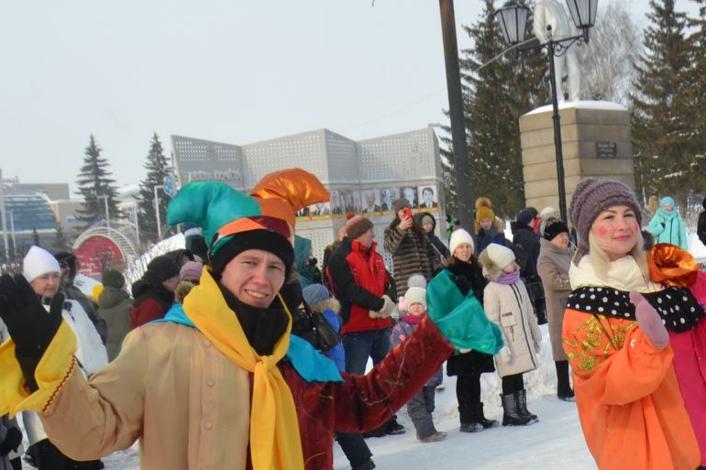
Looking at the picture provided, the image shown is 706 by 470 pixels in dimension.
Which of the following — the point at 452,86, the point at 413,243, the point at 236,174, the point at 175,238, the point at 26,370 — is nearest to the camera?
the point at 26,370

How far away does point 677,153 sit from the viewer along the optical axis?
50273 millimetres

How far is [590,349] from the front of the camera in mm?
3343

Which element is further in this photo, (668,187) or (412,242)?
(668,187)

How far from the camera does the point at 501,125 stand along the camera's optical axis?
50.7 meters

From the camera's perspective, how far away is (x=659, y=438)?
3.29 metres

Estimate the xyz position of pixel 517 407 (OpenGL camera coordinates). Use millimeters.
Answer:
(1468, -1539, -9714)

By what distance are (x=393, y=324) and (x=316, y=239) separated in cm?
797

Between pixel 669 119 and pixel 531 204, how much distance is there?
3407 centimetres

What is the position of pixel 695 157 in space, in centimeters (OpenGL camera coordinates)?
(1584, 364, -4966)

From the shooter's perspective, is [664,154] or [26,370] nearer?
[26,370]

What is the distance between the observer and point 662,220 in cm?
1357

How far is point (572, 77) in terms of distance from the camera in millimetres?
21627

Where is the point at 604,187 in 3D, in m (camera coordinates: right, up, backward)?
(0.81, 0.16, -3.50)

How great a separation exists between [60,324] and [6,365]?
14cm

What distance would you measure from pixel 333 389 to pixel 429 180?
1988 centimetres

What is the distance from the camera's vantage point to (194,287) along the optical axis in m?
3.03

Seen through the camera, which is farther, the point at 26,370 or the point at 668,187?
the point at 668,187

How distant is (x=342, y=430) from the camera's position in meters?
3.15

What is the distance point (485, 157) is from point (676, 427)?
4849cm

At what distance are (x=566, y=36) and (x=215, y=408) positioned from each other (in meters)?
13.0

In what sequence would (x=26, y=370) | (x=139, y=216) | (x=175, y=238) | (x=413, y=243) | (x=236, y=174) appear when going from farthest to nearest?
(x=139, y=216)
(x=236, y=174)
(x=175, y=238)
(x=413, y=243)
(x=26, y=370)

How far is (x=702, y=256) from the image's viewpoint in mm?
21085
